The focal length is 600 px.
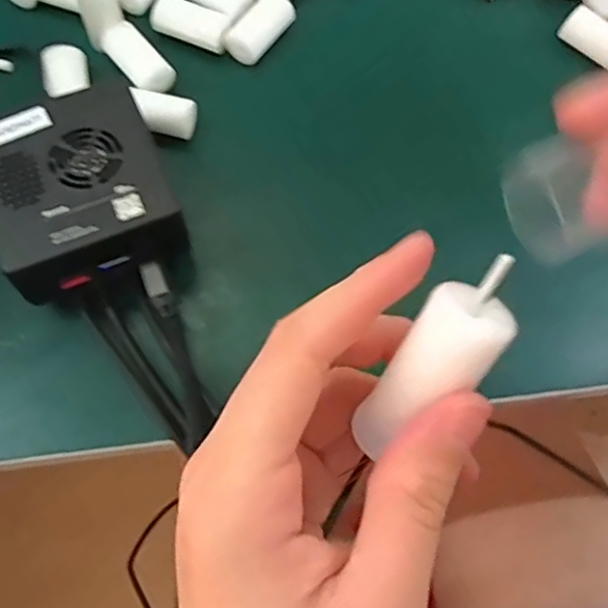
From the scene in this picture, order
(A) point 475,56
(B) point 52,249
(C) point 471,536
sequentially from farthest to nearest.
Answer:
(C) point 471,536
(A) point 475,56
(B) point 52,249

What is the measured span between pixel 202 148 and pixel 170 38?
6.5 cm

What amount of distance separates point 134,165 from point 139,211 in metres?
0.023

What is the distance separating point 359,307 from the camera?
0.482 ft

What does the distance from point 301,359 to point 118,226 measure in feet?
0.425

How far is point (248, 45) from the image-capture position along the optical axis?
0.317 meters

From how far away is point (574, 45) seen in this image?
0.341 metres

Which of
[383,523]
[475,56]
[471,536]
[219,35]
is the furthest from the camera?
[471,536]

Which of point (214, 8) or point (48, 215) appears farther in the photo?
point (214, 8)

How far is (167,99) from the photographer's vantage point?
0.292 m

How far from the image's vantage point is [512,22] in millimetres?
357

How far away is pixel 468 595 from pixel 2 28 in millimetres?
523

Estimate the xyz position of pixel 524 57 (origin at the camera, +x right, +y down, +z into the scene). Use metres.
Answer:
(0.135, -0.152, 0.359)

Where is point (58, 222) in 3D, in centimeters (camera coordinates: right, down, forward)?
(-9.8, -3.3, 23.6)

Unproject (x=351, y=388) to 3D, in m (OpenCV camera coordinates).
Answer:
(0.014, 0.024, 0.180)

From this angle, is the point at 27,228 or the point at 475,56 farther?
the point at 475,56

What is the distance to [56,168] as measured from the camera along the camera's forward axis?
245mm

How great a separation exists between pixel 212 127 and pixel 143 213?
10.1cm

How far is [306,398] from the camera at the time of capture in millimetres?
139

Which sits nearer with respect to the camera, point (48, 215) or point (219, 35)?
point (48, 215)

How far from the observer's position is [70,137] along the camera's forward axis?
25.0 centimetres

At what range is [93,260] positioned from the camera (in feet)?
0.825
